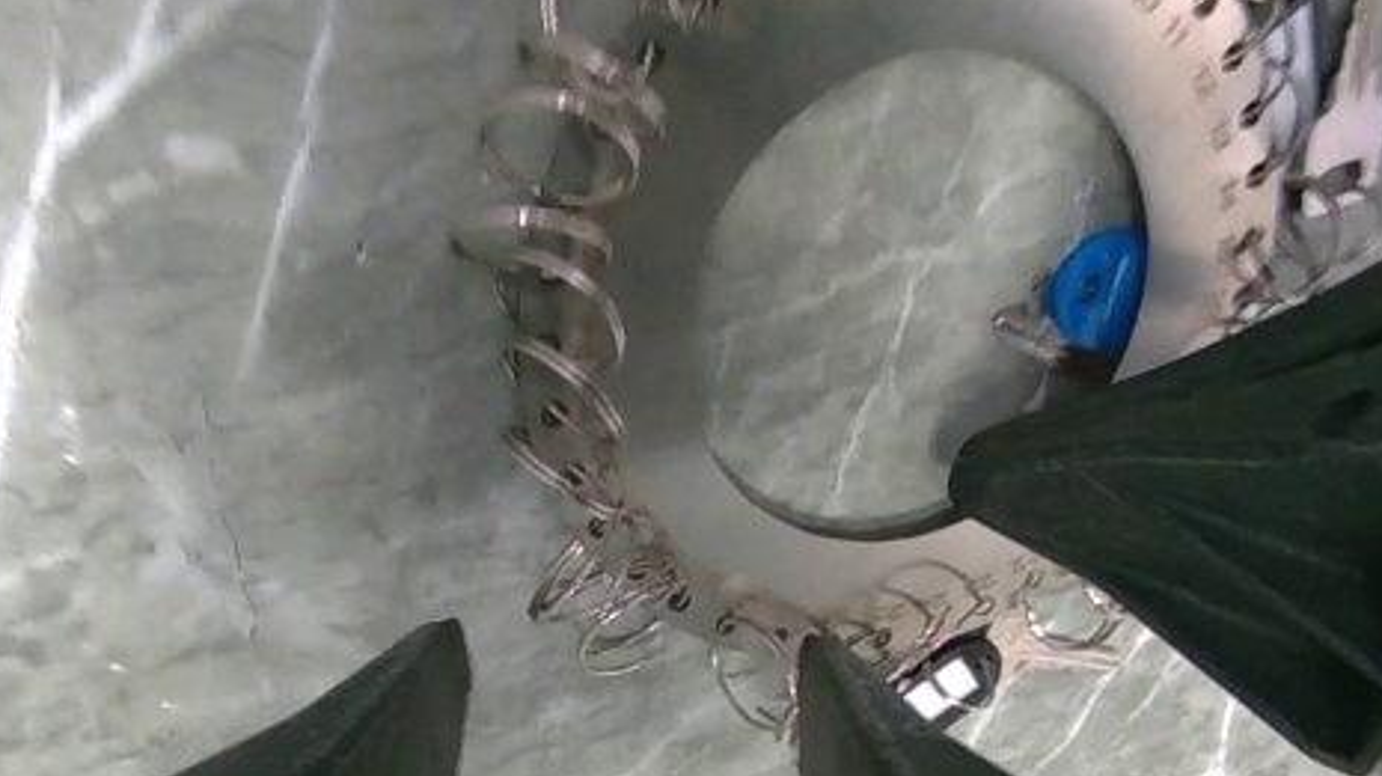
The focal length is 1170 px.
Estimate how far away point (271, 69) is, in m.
0.150
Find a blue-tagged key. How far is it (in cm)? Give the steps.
Position in the image: (1098, 289)
Edges: (1080, 349), (1109, 231)
Span in the image = sqrt((1109 - 1080)^2 + (349 - 231)^2) = 122 px
Real span ≈ 2.2 cm
Depth = focal length * real span / span in the image = 1170 * 2.2 / 122 = 21.1 cm
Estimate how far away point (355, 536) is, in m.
0.185
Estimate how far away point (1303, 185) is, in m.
0.221
